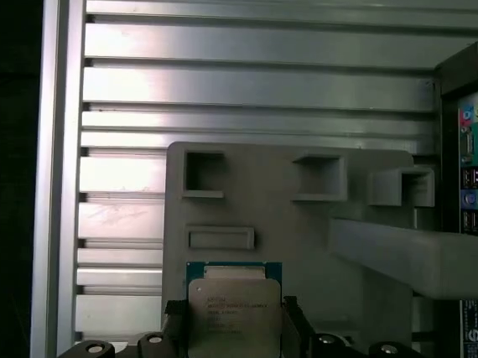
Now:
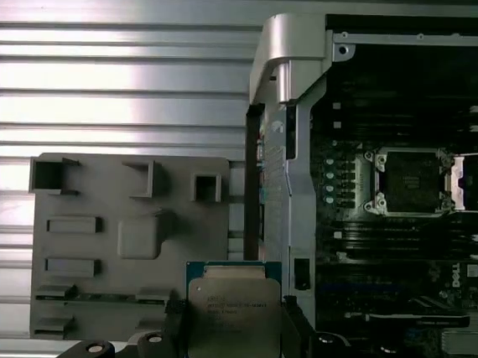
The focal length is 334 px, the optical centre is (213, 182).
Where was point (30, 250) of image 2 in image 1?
[159, 271]
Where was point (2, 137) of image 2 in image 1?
[116, 122]
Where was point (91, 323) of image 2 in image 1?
out of view
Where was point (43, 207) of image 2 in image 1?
[176, 214]
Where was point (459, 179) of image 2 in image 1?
out of view
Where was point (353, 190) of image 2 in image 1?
out of view
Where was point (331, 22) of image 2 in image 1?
out of view
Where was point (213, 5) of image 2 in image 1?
out of view
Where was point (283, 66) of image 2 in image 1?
out of view
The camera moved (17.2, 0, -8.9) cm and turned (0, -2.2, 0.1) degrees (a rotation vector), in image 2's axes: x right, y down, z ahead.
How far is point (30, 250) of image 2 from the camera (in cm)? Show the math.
In image 1: (159, 271)
Lens distortion: small
Corrected for the turn = (159, 271) rotated by (0, 2.2, -0.1) degrees = (172, 271)
Disparity in x = 172 − 30 = 142 px
Pixels from centre = 172 − 213 = -41 px
Depth = (focal length × move right − pixels from centre × move ahead) ÷ disparity = (334 × 17.2 − (-41) × (-8.9)) ÷ 142 = (5744.8 − 364.9) ÷ 142 = 5379.9 ÷ 142 = 37.9 cm
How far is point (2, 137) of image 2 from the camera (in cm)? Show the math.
In image 1: (116, 122)
Lens distortion: small
Corrected for the turn = (116, 122) rotated by (0, 2.2, -0.1) degrees = (130, 123)
Disparity in x = 130 − 2 = 128 px
Pixels from centre = 130 − 213 = -83 px
Depth = (focal length × move right − pixels from centre × move ahead) ÷ disparity = (334 × 17.2 − (-83) × (-8.9)) ÷ 128 = (5744.8 − 738.7) ÷ 128 = 5006.1 ÷ 128 = 39.1 cm
